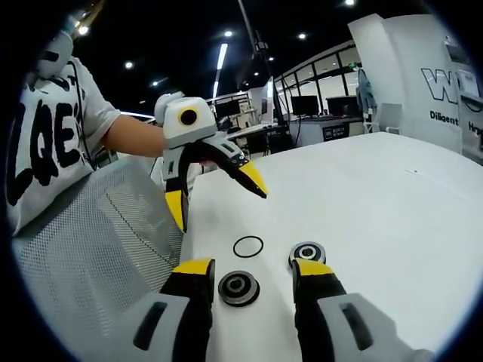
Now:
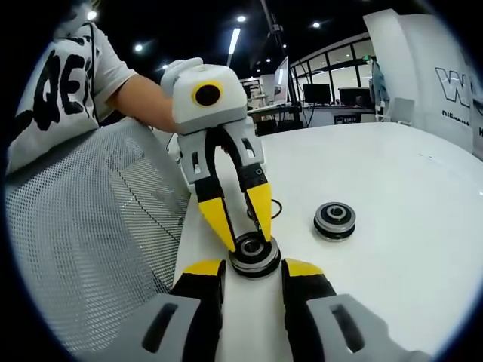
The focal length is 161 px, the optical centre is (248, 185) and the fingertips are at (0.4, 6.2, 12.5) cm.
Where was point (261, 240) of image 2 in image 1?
[243, 278]
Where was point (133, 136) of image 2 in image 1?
[126, 175]
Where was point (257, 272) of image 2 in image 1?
[241, 303]
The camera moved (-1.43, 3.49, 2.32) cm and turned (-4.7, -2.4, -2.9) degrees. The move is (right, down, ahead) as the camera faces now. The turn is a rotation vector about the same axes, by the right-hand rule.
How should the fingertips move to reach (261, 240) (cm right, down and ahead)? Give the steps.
In image 1: (243, 278)
Lens distortion: too large to triangulate
Depth ~ 13.0 cm
Right of the camera ~ 1.1 cm
Down from the camera ~ 4.7 cm
Offset = (right, down, depth) - fingertips = (1.1, 4.7, 13.0) - (0.4, 6.2, 12.5) = (0.7, -1.5, 0.5) cm
Between the fingers? maybe
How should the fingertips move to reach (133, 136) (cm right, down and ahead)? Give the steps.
In image 1: (126, 175)
Lens distortion: too large to triangulate
Depth ~ 21.5 cm
Right of the camera ~ -19.9 cm
Down from the camera ~ -8.4 cm
Offset = (right, down, depth) - fingertips = (-19.9, -8.4, 21.5) - (0.4, 6.2, 12.5) = (-20.3, -14.6, 9.0) cm
Between the fingers? no
